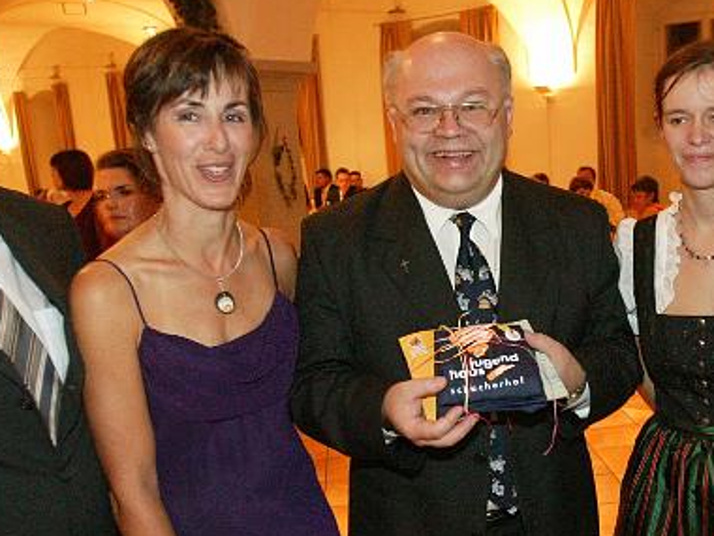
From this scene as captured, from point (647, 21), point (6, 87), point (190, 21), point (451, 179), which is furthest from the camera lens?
point (6, 87)

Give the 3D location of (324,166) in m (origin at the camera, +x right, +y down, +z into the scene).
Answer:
(-0.72, -2.26, 16.77)

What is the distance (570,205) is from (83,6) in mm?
15989

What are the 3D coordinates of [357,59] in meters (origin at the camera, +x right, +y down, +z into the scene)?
(0.03, -4.54, 16.39)

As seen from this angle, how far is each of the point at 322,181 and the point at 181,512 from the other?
11.6 m

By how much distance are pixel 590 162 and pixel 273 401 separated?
13270 millimetres

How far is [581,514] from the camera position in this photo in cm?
206

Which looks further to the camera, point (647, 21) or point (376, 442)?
point (647, 21)

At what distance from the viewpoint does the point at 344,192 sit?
1205 centimetres

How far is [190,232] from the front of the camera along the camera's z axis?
2.00m

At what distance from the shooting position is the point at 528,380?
5.29ft

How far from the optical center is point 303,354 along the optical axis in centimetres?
208

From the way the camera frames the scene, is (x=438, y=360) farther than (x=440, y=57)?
No

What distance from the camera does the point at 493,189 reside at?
209 centimetres

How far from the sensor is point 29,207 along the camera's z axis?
6.85 feet

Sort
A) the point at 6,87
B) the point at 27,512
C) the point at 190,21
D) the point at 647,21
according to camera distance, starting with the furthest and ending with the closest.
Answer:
1. the point at 6,87
2. the point at 647,21
3. the point at 190,21
4. the point at 27,512

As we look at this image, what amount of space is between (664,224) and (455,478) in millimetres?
1143

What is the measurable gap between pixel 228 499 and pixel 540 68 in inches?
531

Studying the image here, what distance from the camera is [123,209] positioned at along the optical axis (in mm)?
4450

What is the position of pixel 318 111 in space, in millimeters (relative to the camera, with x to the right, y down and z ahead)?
(-832, -3418, 16522)

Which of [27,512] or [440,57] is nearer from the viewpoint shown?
[27,512]

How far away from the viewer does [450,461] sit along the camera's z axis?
1.96 meters

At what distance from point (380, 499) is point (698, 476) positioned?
3.18ft
